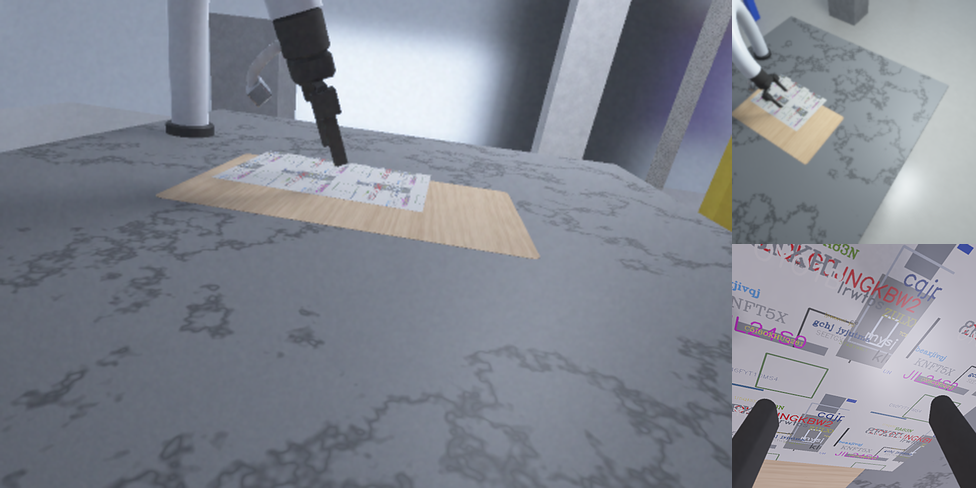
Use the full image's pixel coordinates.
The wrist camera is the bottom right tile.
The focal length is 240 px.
the sheet of paper near [850, 341] range from camera: 14 cm
Wrist image vertical direction from the tool axis for the sheet of paper near [850, 341]: up
